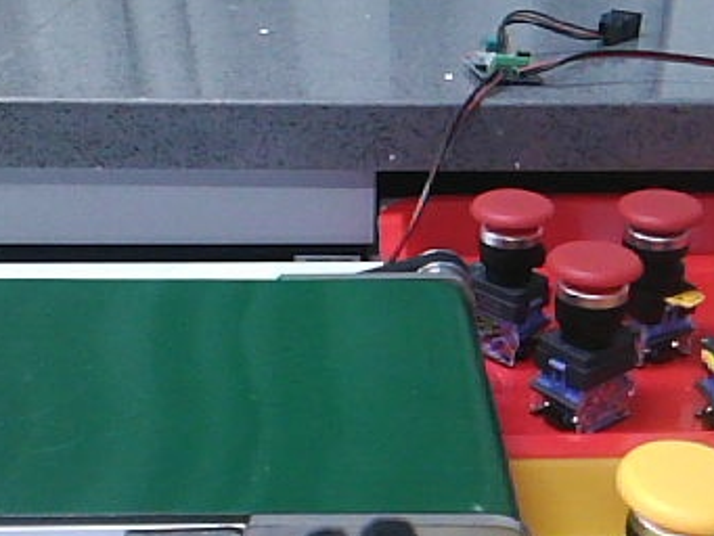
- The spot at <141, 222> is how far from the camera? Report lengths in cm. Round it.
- Around 60 cm
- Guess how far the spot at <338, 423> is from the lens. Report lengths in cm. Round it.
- Around 32 cm
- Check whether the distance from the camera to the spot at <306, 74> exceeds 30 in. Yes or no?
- No
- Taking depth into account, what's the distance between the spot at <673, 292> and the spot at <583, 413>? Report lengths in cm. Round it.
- Around 8 cm
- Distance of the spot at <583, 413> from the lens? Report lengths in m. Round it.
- Around 0.42 m
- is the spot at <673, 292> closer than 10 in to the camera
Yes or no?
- No
